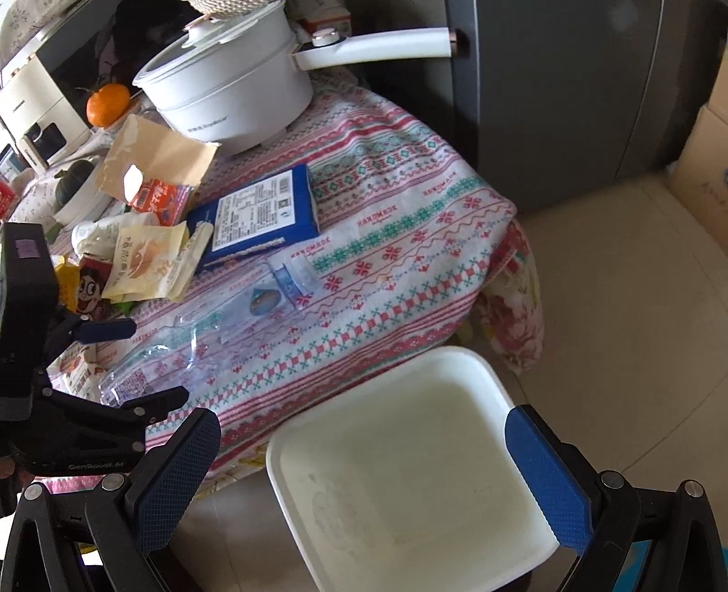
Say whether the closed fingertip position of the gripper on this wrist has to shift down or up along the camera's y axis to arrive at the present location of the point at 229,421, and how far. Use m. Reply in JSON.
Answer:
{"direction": "down", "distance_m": 0.066}

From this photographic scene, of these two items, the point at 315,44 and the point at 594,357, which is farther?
the point at 594,357

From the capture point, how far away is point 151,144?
1.054ft

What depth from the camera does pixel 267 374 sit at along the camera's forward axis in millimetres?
249

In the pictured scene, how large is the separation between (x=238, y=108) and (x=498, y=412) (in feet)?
1.50

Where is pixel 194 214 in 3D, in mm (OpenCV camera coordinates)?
(-202, -107, 326)

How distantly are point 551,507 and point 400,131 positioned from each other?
0.38 meters

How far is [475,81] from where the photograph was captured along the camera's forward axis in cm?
31.2

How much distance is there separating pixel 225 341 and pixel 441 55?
411 mm

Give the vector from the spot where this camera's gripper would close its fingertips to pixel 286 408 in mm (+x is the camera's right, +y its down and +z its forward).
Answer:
(-67, 55, 126)

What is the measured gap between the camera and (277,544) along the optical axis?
436 mm

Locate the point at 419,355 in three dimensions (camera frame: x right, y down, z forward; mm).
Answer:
(52, 48, 280)

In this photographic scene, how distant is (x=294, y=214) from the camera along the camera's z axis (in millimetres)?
291

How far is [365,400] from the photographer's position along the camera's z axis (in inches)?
11.74

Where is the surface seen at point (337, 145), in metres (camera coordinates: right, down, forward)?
(-0.031, -0.200, 0.362)

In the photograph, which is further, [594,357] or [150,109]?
[594,357]

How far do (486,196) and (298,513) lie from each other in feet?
1.11

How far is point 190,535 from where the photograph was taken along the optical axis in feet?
1.47

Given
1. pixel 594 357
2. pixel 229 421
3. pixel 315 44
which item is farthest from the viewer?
pixel 594 357

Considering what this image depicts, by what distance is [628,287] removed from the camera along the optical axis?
53.2 centimetres

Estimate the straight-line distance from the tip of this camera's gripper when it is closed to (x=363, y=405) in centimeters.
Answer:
19.1

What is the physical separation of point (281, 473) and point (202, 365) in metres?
0.13

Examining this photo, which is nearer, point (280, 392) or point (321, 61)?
point (280, 392)

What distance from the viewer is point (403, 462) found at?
1.162 feet

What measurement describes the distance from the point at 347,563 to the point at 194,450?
0.930ft

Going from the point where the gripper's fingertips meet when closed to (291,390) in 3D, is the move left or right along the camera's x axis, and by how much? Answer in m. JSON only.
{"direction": "left", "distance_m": 0.059}

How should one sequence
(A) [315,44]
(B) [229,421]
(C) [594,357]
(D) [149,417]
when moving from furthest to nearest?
(C) [594,357] > (A) [315,44] > (B) [229,421] > (D) [149,417]
